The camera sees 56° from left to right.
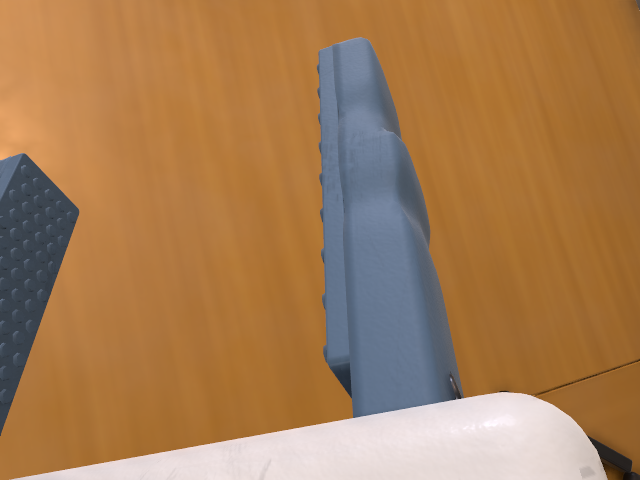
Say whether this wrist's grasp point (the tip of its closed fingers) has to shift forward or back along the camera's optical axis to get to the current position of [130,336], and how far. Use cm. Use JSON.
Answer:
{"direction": "forward", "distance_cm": 19.1}

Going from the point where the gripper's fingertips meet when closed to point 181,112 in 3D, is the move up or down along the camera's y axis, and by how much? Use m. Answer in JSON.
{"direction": "up", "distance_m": 0.046}

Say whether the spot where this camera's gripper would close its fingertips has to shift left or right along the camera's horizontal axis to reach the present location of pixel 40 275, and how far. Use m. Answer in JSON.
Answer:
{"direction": "left", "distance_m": 0.067}

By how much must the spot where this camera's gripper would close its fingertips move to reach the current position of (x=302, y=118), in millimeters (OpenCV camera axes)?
(-15, -50, 274)

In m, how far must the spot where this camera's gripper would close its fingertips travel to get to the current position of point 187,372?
0.237

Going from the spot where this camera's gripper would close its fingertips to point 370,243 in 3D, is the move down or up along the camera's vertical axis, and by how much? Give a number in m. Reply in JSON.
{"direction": "down", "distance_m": 0.034}

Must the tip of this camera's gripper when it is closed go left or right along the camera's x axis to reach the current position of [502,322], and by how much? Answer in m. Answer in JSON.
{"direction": "right", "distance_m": 0.129}

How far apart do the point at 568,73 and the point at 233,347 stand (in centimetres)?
39.4

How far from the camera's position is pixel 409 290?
77 millimetres

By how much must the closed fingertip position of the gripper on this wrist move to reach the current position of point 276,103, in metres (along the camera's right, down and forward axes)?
(-0.032, -0.059, 0.269)

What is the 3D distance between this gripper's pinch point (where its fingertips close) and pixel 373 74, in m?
0.022

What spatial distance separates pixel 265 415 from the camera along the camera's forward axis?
34.2cm

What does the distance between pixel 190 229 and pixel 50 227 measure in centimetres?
20.9

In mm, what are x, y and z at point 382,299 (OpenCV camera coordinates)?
(8, 8, 77)

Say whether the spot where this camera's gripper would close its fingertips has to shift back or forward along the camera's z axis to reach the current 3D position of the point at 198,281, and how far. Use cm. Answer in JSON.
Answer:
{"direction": "forward", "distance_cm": 21.4}

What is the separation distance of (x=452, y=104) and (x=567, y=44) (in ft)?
0.534

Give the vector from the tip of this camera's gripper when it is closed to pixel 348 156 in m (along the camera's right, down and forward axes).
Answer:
(0.002, 0.019, -0.035)

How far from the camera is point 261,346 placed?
13.86 inches

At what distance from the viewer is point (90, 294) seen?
0.321m

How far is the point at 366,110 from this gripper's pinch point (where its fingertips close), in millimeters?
28
